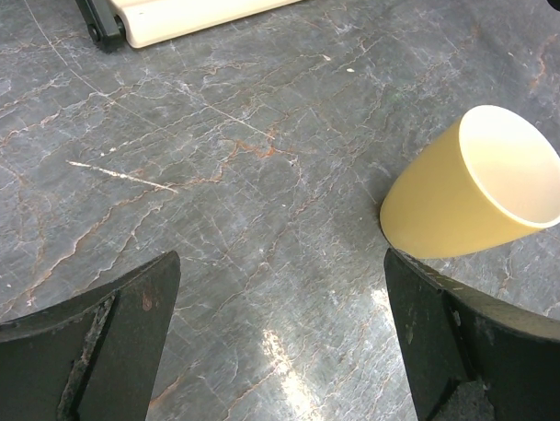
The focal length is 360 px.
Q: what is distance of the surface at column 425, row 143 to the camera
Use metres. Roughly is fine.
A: 0.34m.
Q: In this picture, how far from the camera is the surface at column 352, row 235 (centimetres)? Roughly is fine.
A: 27cm.
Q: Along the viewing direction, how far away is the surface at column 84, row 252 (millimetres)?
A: 210mm.
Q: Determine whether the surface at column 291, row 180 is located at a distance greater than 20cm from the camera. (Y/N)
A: Y.
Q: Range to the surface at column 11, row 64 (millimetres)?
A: 241mm.
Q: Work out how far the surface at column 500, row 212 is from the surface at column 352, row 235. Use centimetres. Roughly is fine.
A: 11cm.
